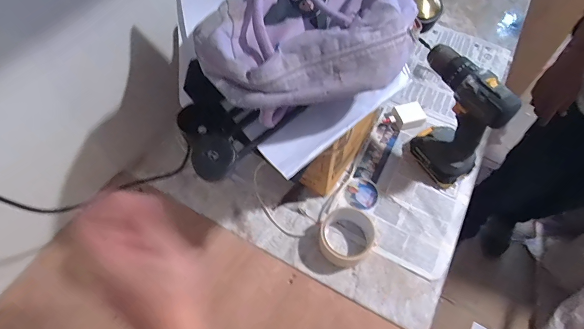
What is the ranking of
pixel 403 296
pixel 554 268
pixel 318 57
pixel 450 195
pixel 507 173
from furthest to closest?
pixel 554 268 > pixel 507 173 > pixel 450 195 > pixel 403 296 > pixel 318 57

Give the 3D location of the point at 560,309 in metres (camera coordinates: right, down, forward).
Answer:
(0.918, 0.493, 1.148)

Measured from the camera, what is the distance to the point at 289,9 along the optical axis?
416 mm

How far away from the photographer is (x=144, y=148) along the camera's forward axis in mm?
621

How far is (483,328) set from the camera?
1310 millimetres

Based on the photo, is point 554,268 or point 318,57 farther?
point 554,268

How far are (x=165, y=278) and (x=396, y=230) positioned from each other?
410 millimetres

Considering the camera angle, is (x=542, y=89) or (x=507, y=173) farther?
(x=507, y=173)

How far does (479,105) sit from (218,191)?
45.1cm

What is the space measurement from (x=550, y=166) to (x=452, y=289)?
669 millimetres

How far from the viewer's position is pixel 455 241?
1.946 feet

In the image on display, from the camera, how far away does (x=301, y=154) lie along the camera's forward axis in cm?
40.2

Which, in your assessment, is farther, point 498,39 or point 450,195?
point 498,39

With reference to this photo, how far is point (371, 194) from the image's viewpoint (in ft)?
2.068

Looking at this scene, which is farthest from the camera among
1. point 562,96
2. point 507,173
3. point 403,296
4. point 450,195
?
point 507,173

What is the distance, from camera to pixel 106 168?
0.602 m

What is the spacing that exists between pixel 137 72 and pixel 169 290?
396 millimetres

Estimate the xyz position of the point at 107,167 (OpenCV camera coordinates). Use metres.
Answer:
(-0.310, 0.004, 0.602)

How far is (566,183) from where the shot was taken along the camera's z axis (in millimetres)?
1002

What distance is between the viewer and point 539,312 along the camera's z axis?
131.1 centimetres

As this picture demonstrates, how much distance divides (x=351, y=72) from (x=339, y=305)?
36.4cm

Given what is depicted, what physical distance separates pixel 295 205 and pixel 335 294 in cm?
16.3

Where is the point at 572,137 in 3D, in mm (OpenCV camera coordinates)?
(689, -68, 812)
